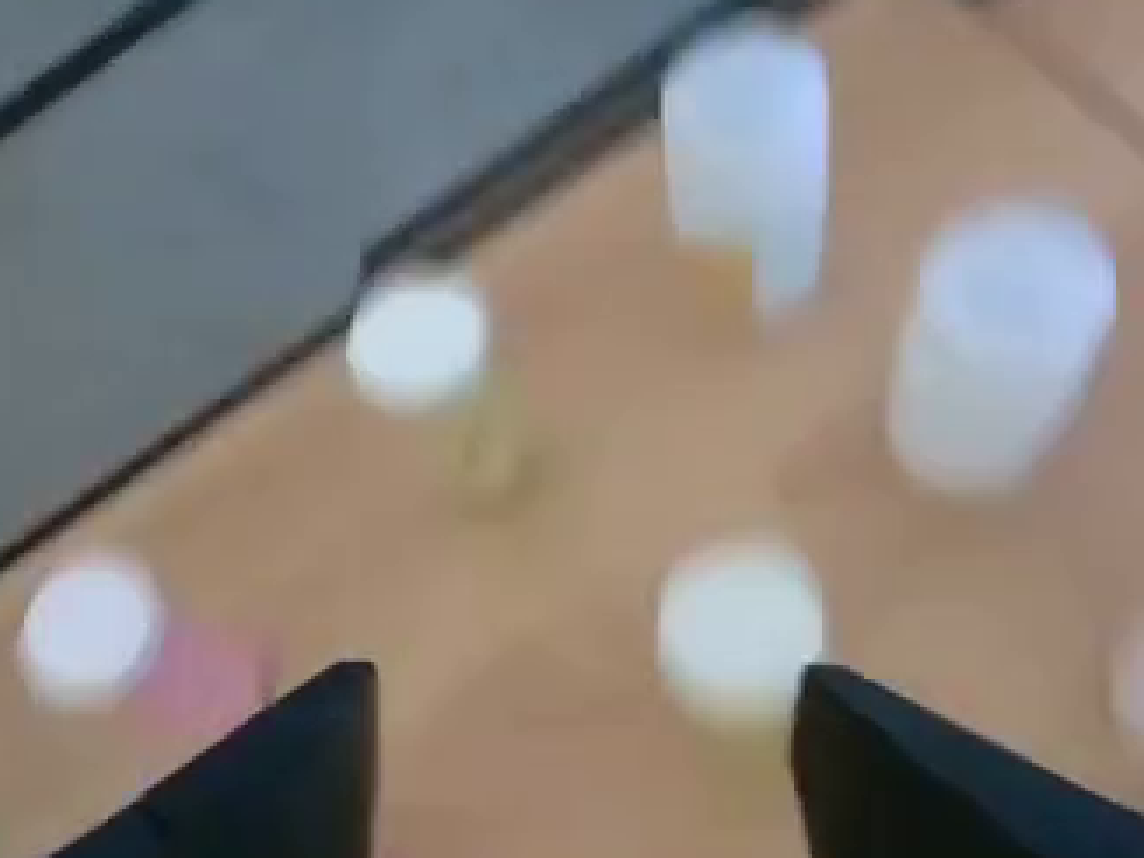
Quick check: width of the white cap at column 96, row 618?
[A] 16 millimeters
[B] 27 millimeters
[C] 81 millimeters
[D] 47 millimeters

B

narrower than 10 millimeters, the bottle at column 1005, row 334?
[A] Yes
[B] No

B

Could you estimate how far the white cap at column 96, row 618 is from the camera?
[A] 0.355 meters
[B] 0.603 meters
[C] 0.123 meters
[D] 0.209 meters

D

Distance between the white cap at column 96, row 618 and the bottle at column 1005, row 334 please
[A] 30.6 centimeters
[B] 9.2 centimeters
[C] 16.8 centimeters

C

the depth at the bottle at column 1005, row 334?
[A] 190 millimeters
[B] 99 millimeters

A

